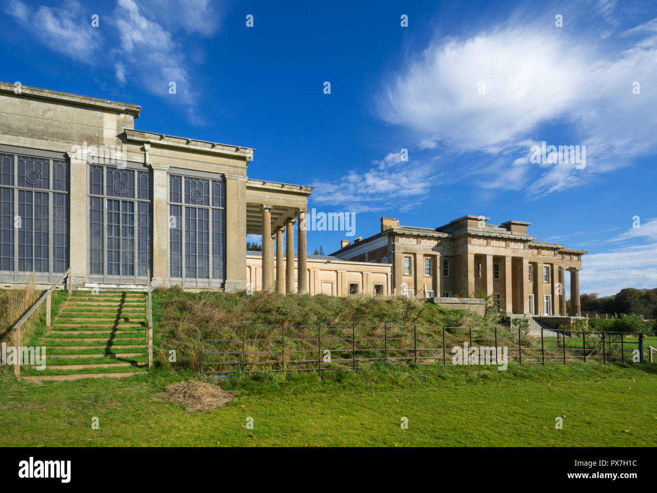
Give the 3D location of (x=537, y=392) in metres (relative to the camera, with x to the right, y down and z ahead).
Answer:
(6.19, 4.32, 12.59)

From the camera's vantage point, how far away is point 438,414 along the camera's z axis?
31.6ft

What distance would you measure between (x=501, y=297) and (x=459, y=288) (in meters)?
4.65

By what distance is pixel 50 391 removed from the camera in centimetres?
1029

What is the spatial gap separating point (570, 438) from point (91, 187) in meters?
21.8

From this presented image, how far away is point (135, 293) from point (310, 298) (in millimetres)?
8275

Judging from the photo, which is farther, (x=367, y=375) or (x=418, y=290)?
(x=418, y=290)

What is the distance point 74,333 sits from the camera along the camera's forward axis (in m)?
14.2

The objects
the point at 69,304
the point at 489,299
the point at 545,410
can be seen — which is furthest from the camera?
the point at 489,299

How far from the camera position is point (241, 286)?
77.6 feet

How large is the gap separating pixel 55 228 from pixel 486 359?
20.2 meters

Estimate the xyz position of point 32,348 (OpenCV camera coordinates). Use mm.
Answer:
(-8658, 2989, 12407)

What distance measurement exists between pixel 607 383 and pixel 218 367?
13263 millimetres

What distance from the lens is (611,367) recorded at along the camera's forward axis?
17.6 m

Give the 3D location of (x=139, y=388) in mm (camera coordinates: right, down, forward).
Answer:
(-4848, 3650, 10921)

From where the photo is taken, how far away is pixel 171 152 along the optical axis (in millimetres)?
22751

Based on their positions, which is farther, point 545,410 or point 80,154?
point 80,154

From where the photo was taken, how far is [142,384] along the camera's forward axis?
11.3 m

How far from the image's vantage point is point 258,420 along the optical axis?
8763mm

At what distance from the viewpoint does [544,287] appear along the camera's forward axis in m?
54.1
